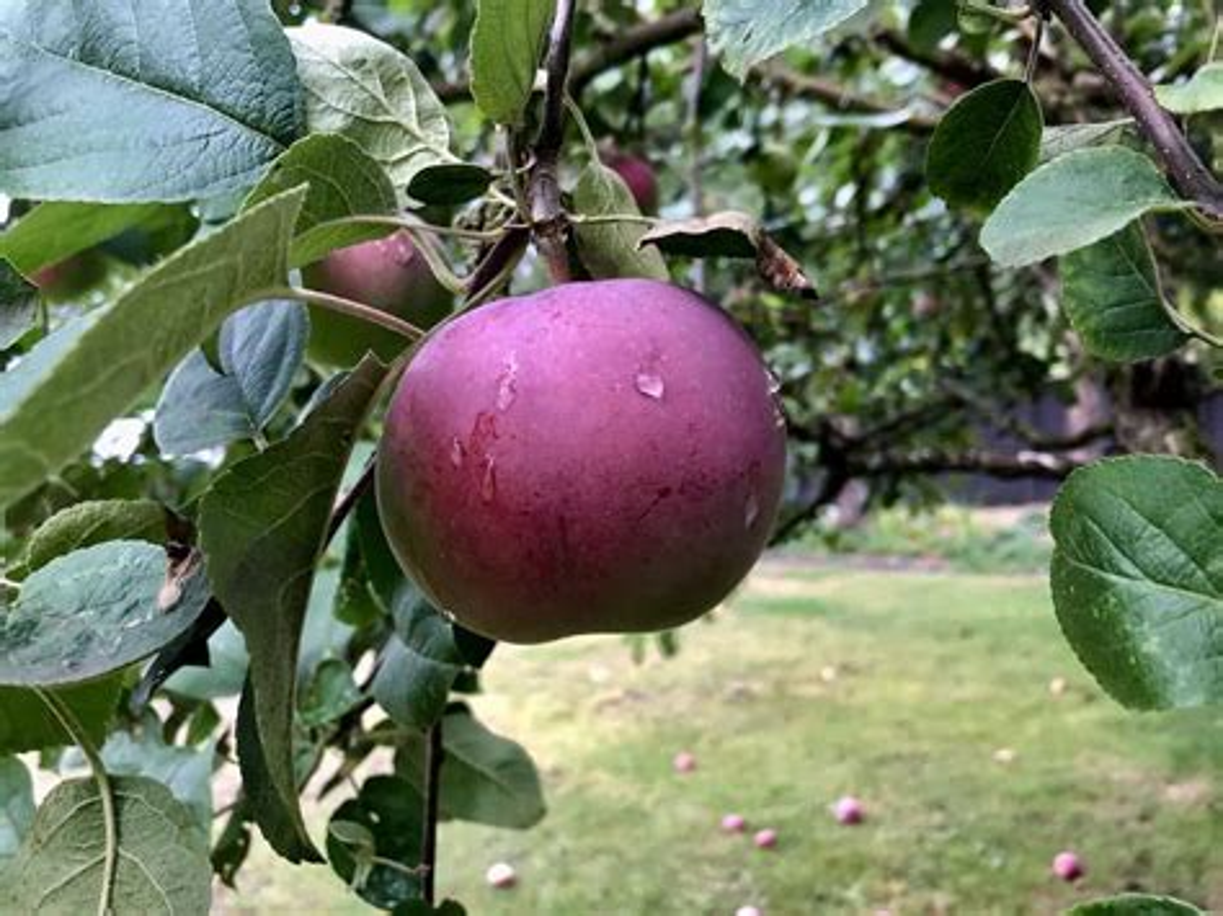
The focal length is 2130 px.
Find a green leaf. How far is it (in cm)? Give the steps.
Position in the image: (282, 556)
Edge pixels: (261, 824), (365, 359)
Size in pixels = √((365 − 261)² + (824 − 359)²) = 476 px
Physical size ≈ 9.1 cm
Depth = focal length × physical size / size in pixels = 2130 × 9.1 / 476 = 40.7 cm
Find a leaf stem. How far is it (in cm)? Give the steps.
Position in the image: (347, 308)
Edge pixels: (267, 290), (424, 334)
Size in pixels = √((424 − 267)² + (334 − 290)²) = 163 px
Physical size ≈ 3.2 cm
Depth = focal length × physical size / size in pixels = 2130 × 3.2 / 163 = 41.8 cm
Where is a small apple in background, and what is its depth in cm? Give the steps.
Position in the image: (377, 290)
Edge pixels: (310, 344), (424, 259)
Size in pixels = √((424 − 310)² + (344 − 259)²) = 142 px
Physical size ≈ 3.8 cm
Depth = focal length × physical size / size in pixels = 2130 × 3.8 / 142 = 57.0 cm
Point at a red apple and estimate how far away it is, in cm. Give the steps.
Position in the image: (584, 460)
Edge pixels: (383, 512), (780, 414)
Size in pixels = √((780 − 383)² + (512 − 414)²) = 409 px
Physical size ≈ 8.2 cm
Depth = focal length × physical size / size in pixels = 2130 × 8.2 / 409 = 42.7 cm
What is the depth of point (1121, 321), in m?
0.44
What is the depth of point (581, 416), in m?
0.42
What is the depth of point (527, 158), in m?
0.47
